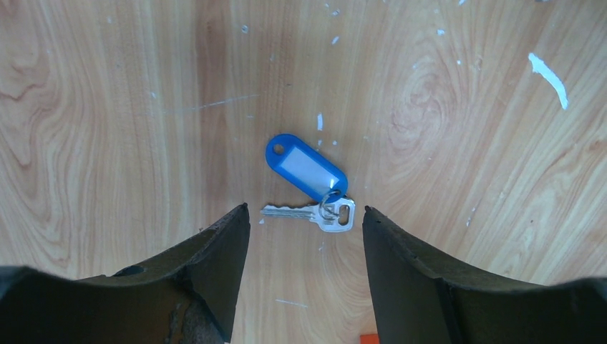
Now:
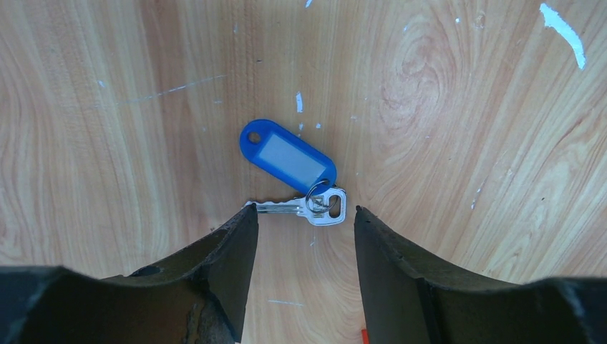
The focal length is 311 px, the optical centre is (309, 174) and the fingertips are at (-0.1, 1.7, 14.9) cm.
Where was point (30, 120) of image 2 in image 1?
[89, 122]
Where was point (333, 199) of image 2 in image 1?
[343, 208]
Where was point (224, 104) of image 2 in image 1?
[255, 119]
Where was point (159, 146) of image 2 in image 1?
[195, 151]
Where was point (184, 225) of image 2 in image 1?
[207, 223]
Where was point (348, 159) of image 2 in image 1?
[358, 173]
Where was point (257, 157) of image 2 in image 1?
[279, 166]
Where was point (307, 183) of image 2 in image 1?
[321, 193]
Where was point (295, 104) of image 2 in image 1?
[316, 123]
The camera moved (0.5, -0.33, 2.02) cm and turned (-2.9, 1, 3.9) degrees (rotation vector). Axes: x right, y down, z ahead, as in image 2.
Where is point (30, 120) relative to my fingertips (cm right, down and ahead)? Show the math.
In image 1: (89, 122)
Lens distortion: small
With the camera's turn undone = (89, 122) rotated by (2.9, -1, -3.9) degrees = (75, 121)
Parallax in x = 75 − 30 = 45 px
Pixels from centre = 75 − 309 = -234 px
Depth = (focal length × move right − pixels from centre × move ahead) / parallax = (311 × 0.5 − (-234) × 2.02) / 45 = (155.5 − (-472.68)) / 45 = 628.18 / 45 = 14.0 cm
Right of the camera ≈ -12.8 cm
Down from the camera ≈ -2.5 cm
Offset = (right, down, depth) − fingertips = (-12.8, -2.5, 14.0) − (-0.1, 1.7, 14.9) = (-12.7, -4.2, -0.9) cm
Between the fingers? no
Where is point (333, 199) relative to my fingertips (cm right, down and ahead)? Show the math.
In image 1: (343, 208)
Lens distortion: small
With the camera's turn undone = (343, 208) rotated by (2.9, -1, -3.9) degrees = (339, 190)
Parallax in y = 190 − 199 = -9 px, too small to triangulate
Depth ≈ 15.5 cm
Right of the camera = (x − centre x) × depth / focal length = (333 − 309) × 15.5 / 311 = 1.2 cm
Down from the camera = (y − centre y) × depth / focal length = (199 − 174) × 15.5 / 311 = 1.2 cm
Offset = (right, down, depth) − fingertips = (1.2, 1.2, 15.5) − (-0.1, 1.7, 14.9) = (1.3, -0.5, 0.6) cm
Between the fingers? maybe
